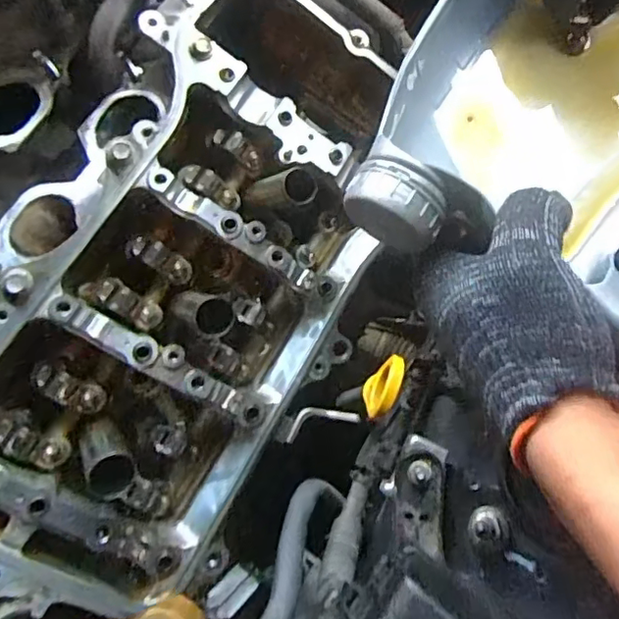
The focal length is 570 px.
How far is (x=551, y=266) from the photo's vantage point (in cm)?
22.7

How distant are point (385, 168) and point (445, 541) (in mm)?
197

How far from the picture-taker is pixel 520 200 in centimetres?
24.3

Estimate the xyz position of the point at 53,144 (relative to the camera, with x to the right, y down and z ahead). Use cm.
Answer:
(-23.6, -16.0, 55.3)

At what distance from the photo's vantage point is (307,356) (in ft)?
1.489

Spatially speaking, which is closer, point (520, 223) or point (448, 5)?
point (520, 223)

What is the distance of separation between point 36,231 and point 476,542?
1.284 feet

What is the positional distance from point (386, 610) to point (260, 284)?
0.329m

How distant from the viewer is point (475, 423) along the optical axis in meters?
0.337

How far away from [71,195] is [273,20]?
22.8 centimetres

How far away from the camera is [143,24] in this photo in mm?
405

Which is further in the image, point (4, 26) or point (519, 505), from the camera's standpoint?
point (4, 26)

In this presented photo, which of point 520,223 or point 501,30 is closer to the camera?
point 520,223

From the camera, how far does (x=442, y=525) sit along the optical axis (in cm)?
31.9

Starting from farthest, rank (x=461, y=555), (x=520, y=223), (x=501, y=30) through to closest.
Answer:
(x=501, y=30), (x=461, y=555), (x=520, y=223)

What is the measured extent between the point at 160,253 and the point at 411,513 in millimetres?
250

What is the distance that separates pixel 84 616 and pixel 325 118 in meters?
0.415

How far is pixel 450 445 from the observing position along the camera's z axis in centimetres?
33.7

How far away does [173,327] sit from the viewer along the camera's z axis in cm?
47.0

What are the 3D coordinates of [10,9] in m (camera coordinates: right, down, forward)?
(-0.246, -0.253, 0.475)

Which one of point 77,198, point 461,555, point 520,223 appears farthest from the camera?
point 77,198

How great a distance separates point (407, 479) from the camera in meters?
0.319

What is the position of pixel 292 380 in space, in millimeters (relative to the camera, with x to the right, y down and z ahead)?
(-8, 49, 451)
